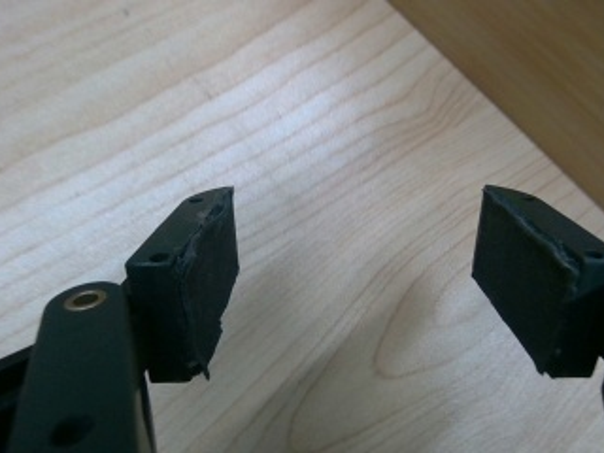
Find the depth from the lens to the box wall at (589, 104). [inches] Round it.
4 inches
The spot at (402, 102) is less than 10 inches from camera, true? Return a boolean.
True
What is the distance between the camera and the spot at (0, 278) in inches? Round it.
5 inches
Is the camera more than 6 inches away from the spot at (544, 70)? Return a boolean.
False
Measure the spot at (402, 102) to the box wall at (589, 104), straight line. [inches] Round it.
2 inches
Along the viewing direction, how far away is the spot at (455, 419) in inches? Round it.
4 inches
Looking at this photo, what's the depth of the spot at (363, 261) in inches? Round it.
5 inches
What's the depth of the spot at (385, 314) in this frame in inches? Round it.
5 inches
